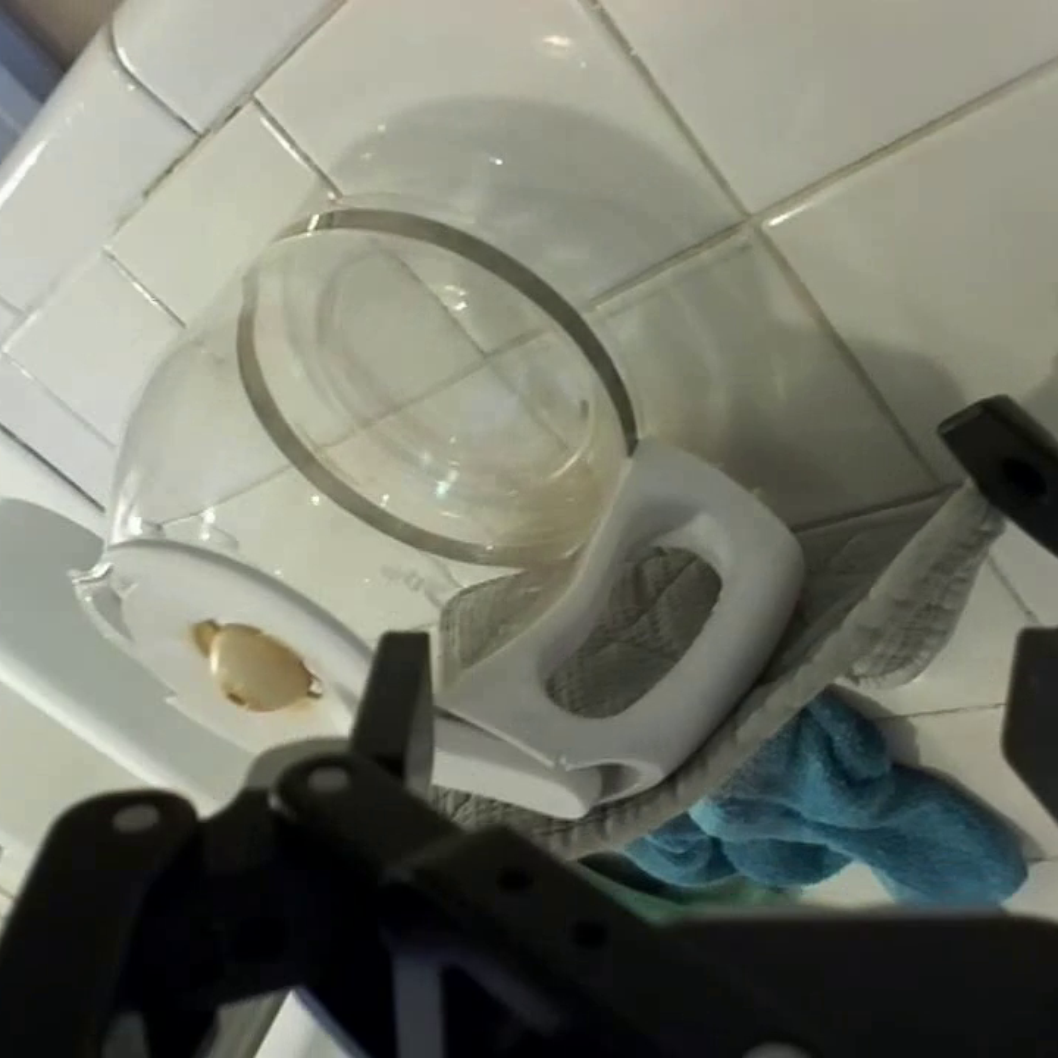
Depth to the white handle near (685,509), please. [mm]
That's 279mm.
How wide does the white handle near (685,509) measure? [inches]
That'd be about 2in.
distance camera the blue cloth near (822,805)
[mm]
439mm from the camera.
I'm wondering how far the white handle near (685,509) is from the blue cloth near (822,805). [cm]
I'd say 21cm.
